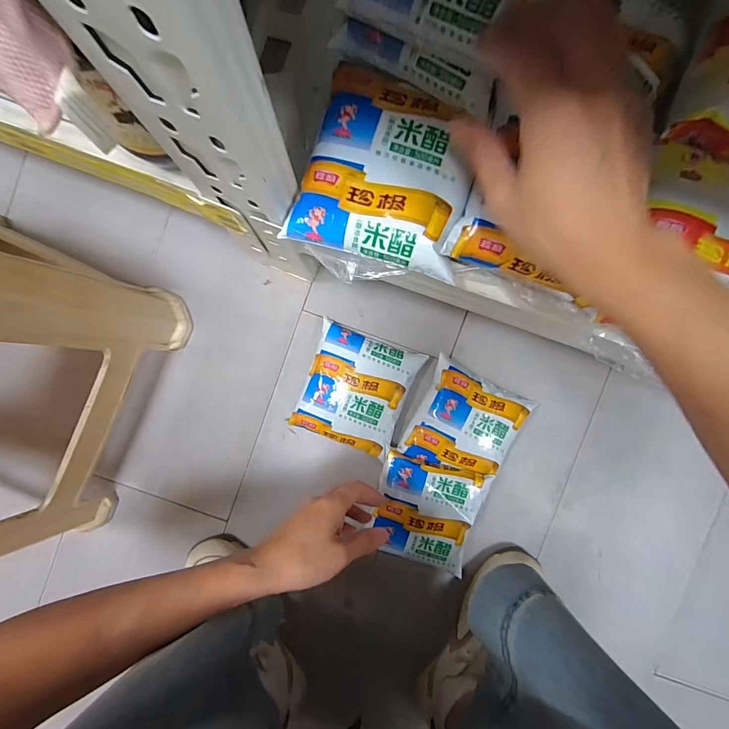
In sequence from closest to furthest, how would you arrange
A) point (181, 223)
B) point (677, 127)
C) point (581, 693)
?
1. point (581, 693)
2. point (677, 127)
3. point (181, 223)

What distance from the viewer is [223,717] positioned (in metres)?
0.25

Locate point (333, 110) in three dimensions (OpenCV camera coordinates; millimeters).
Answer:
(-24, -193, 308)

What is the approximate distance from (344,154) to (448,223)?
9.4 cm

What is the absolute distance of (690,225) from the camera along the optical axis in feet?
0.89

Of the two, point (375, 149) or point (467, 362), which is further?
point (467, 362)

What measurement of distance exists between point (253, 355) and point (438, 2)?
1.253 ft

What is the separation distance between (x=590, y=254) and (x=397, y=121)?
7.04 inches

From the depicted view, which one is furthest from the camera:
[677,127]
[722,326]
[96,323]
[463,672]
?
[463,672]

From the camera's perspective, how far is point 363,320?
1.650ft

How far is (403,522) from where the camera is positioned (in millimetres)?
465

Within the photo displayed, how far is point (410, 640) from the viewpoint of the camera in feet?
1.53

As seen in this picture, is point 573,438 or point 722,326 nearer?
point 722,326

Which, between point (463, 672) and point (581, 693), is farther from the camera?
point (463, 672)

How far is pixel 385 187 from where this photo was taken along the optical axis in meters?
0.30

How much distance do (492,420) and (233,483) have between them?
1.130 ft

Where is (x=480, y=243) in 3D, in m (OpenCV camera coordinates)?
(0.088, -0.090, 0.302)

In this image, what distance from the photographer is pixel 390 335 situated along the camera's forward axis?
1.658 feet

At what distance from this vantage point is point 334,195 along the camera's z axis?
0.30 m

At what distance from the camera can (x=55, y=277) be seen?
30.4 cm

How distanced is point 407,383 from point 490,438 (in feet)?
0.40

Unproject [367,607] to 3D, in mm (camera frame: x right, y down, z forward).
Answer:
(5, 322, 486)

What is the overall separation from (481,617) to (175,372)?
1.475 feet
